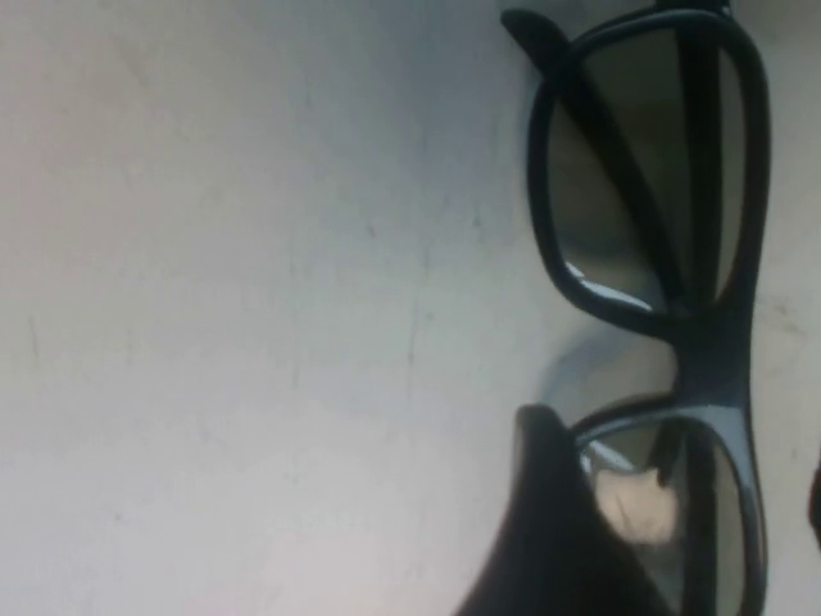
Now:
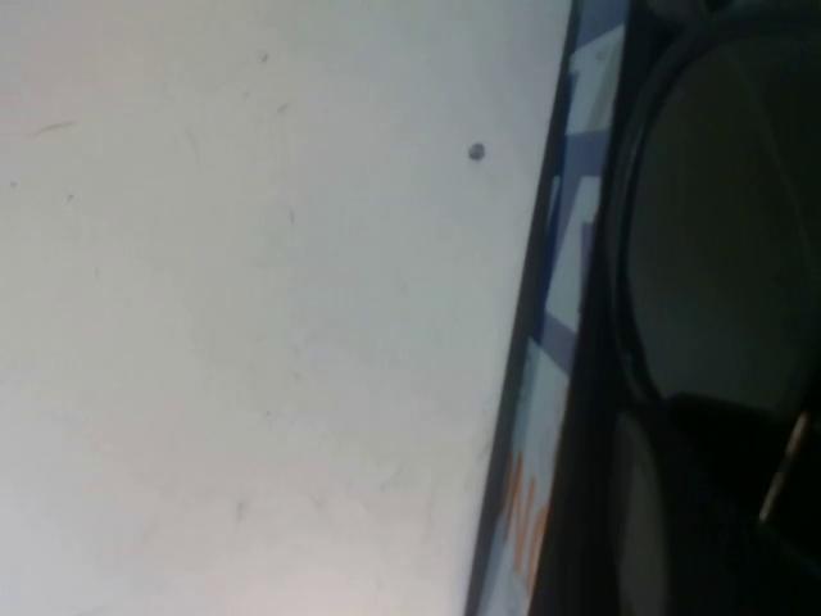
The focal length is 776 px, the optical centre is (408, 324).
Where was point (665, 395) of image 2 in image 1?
moved
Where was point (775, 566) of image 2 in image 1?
on the gripper
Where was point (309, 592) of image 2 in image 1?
out of view
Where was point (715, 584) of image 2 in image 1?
on the gripper
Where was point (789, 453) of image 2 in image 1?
on the gripper
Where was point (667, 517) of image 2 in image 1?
on the gripper
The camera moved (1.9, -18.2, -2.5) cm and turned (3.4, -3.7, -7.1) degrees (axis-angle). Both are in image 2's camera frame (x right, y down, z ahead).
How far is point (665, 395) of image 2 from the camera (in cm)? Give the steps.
In image 1: it moved, so can't triangulate
Estimated depth ≈ 12.4 cm
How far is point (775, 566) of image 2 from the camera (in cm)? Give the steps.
In image 1: it moves with the camera, so can't triangulate
Estimated depth ≈ 6.1 cm
